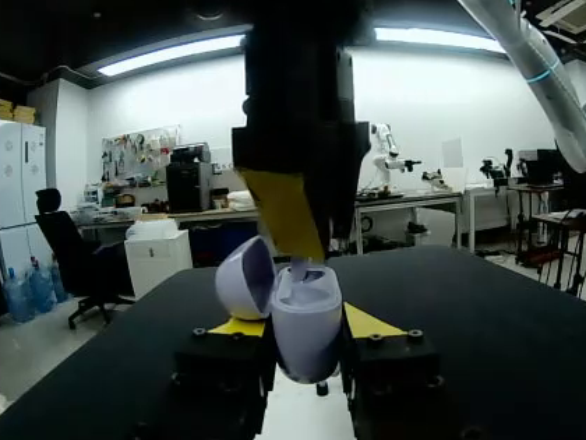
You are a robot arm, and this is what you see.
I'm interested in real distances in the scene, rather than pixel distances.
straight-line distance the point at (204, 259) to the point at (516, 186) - 305.3 centimeters
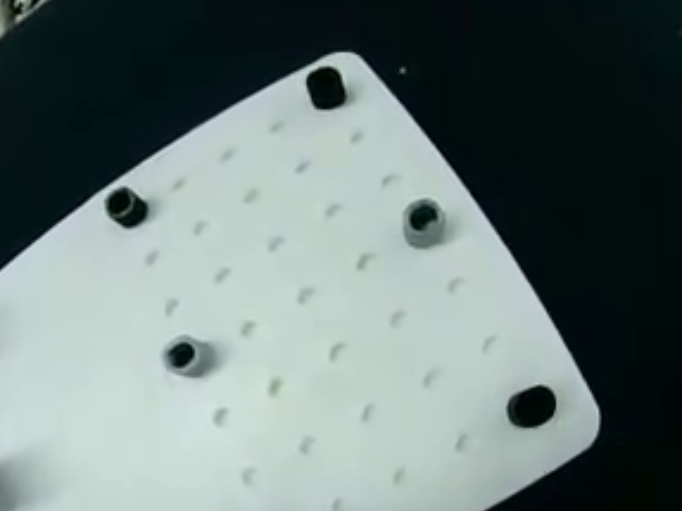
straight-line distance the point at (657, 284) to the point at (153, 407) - 17.0 centimeters
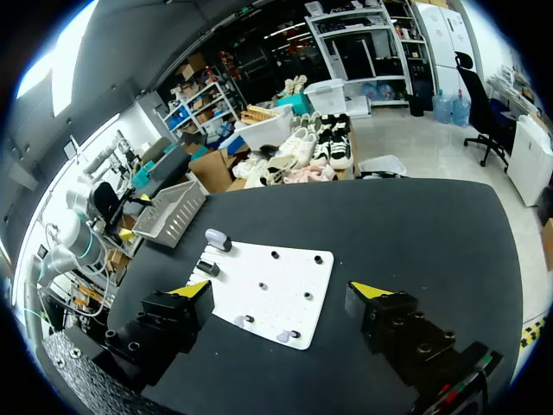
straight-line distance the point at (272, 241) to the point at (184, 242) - 30.5 centimeters
